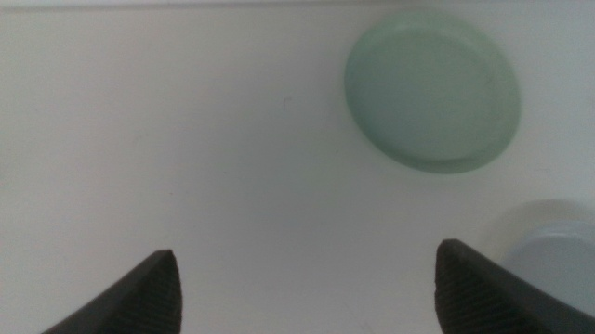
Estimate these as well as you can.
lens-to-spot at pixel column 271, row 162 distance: 41.2 centimetres.
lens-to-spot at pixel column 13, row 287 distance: 35.3 centimetres.
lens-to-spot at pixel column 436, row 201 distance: 41.6 centimetres.
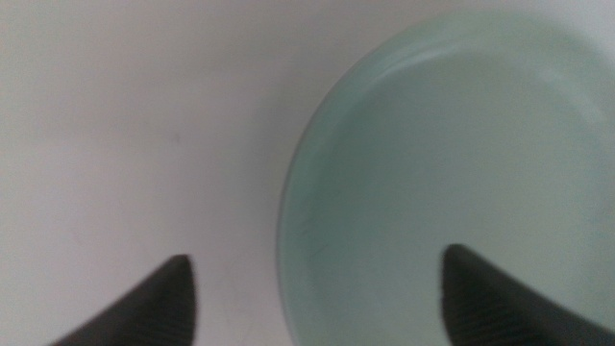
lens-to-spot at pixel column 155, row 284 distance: 9.9 centimetres.
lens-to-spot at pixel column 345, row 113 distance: 19.2 centimetres.
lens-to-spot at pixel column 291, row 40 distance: 18.9 centimetres.
